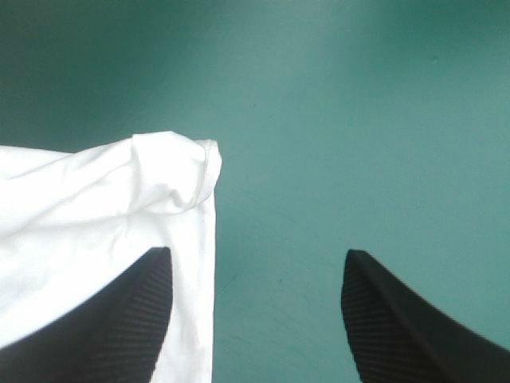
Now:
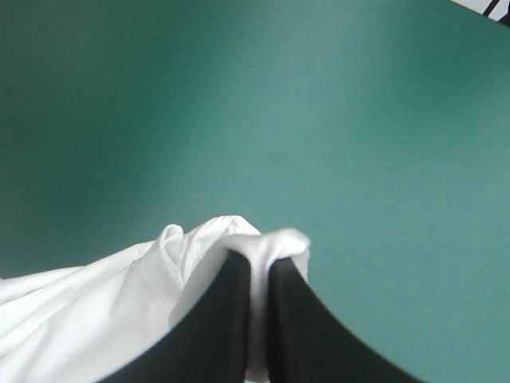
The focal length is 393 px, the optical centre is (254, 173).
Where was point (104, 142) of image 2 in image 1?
[128, 60]
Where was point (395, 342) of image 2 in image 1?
hidden
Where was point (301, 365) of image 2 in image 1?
on the gripper
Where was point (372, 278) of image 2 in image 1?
[373, 218]
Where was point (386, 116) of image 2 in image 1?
[406, 66]
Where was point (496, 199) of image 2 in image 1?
[496, 157]
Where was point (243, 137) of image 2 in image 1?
[265, 71]
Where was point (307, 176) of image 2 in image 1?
[324, 117]
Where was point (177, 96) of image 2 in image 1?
[203, 22]
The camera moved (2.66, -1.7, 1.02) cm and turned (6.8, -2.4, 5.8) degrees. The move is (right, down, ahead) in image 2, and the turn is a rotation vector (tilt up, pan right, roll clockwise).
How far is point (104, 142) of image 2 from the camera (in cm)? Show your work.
Match in image 1: (128, 60)
Lens distortion: small
With the camera's turn undone = (128, 60) rotated by (-6.8, 2.4, -5.8) degrees = (141, 122)
Parallax in x = 141 - 104 = 37 px
Pixels from centre = 141 - 254 = -113 px
Depth = (focal length * move right - pixels from centre * move ahead) / parallax = (393 * 2.66 - (-113) * 1.02) / 37 = (1045.38 - (-115.26)) / 37 = 1160.64 / 37 = 31.4 cm
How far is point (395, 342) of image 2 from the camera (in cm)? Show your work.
Match in image 1: hidden, so can't triangulate
Estimated depth ~ 29.8 cm
